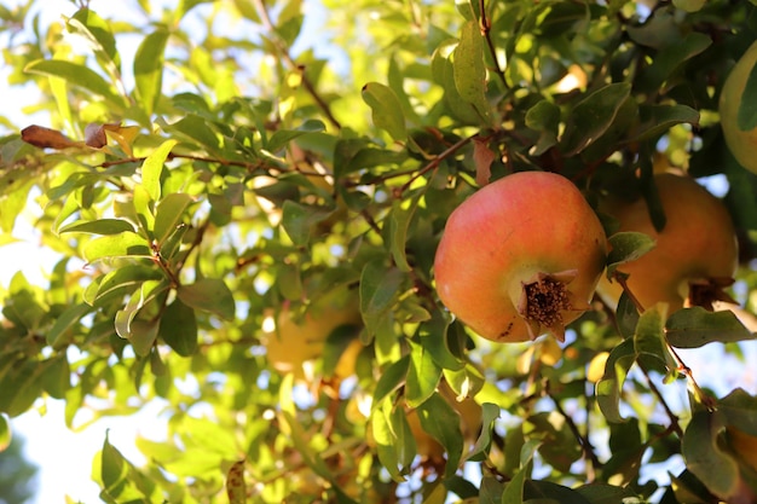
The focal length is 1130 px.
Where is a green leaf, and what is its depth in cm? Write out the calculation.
Location: (472, 69)
Opposite edges: (466, 23), (484, 122)
Apparent size = sqrt((484 - 466)^2 + (122 - 23)^2) = 101 px
Physical size: about 5.1 cm
Depth = focal length * physical size / apparent size = 1130 * 5.1 / 101 = 57.1 cm
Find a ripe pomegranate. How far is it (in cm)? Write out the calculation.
Location: (520, 258)
Opposite edges: (461, 319), (581, 193)
Apparent size = sqrt((581 - 461)^2 + (319 - 193)^2) = 174 px
Physical size: about 8.2 cm
Depth = focal length * physical size / apparent size = 1130 * 8.2 / 174 = 53.3 cm
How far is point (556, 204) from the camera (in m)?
0.53
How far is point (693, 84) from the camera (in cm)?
67.9
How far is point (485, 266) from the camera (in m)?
0.54
